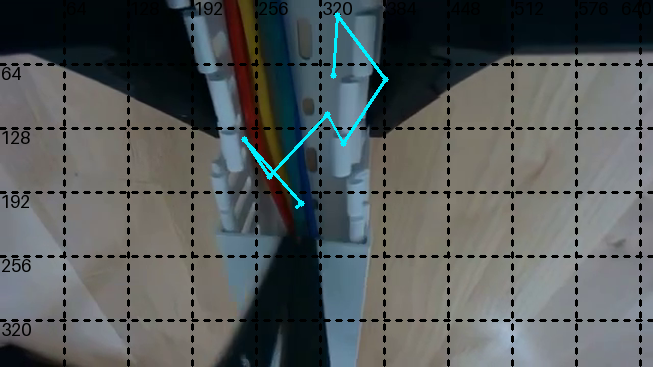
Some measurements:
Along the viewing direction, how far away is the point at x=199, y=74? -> Approx. 8.6 cm
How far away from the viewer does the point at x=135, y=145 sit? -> Approx. 15.1 cm
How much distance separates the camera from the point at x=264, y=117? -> Approx. 9.9 cm
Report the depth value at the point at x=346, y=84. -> Approx. 7.6 cm
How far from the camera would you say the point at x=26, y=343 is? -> Approx. 31.2 cm
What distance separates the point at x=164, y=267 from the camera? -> Approx. 20.8 cm
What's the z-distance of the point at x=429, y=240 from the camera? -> Approx. 16.5 cm
